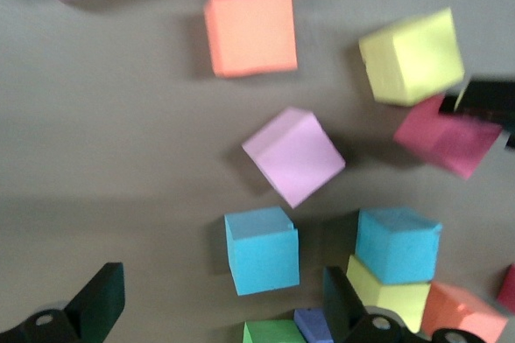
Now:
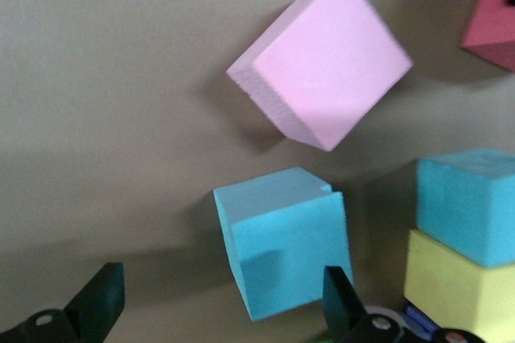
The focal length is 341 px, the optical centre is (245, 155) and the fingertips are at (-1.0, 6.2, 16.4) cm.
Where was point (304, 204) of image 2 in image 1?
[276, 234]
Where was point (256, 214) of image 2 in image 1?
[247, 236]
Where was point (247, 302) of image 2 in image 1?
[237, 284]
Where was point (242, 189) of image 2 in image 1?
[242, 217]
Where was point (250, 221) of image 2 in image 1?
[243, 240]
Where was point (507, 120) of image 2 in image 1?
[422, 191]
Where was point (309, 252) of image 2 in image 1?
[276, 262]
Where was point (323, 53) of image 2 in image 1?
[294, 156]
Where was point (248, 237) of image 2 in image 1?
[241, 249]
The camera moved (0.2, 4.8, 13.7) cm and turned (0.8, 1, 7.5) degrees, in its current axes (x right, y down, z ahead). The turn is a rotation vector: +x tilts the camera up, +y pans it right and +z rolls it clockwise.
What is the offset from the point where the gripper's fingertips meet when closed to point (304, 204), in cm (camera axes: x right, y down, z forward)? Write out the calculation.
In image 1: (276, 234)
Lens distortion: small
Without the rotation = (276, 234) rotated by (-0.8, -1, -7.5) degrees = (280, 235)
Disparity in y = 235 - 204 = 31 px
Pixels from centre = 235 - 155 = 80 px
Depth = (focal length · move down - pixels from centre · move ahead) / disparity = (341 · 4.8 - 80 · 13.7) / 31 = (1636.8 - 1096) / 31 = 540.8 / 31 = 17.4 cm
Right of the camera = (x - centre x) · depth / focal length = (304 - 245) · 17.4 / 341 = 3.0 cm
Down from the camera = (y - centre y) · depth / focal length = (204 - 155) · 17.4 / 341 = 2.5 cm
From the fingertips = (right, down, depth) - fingertips = (3.0, 2.5, 17.4) - (-1.0, 6.2, 16.4) = (4.0, -3.7, 1.0) cm
Would closing now pinch that exact spot? no
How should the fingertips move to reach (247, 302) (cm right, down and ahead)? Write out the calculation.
In image 1: (237, 284)
Lens distortion: small
Without the rotation = (237, 284) rotated by (-0.8, -1, -7.5) degrees = (248, 290)
Disparity in y = 290 - 302 = -12 px
Pixels from centre = 290 - 155 = 135 px
Depth = (focal length · move down - pixels from centre · move ahead) / disparity = (341 · 4.8 - 135 · 13.7) / (-12) = (1636.8 - 1849.5) / (-12) = -212.7 / (-12) = 17.7 cm
Right of the camera = (x - centre x) · depth / focal length = (247 - 245) · 17.7 / 341 = 0.1 cm
Down from the camera = (y - centre y) · depth / focal length = (302 - 155) · 17.7 / 341 = 7.6 cm
From the fingertips = (right, down, depth) - fingertips = (0.1, 7.6, 17.7) - (-1.0, 6.2, 16.4) = (1.1, 1.4, 1.3) cm
Would closing now pinch that exact spot? maybe
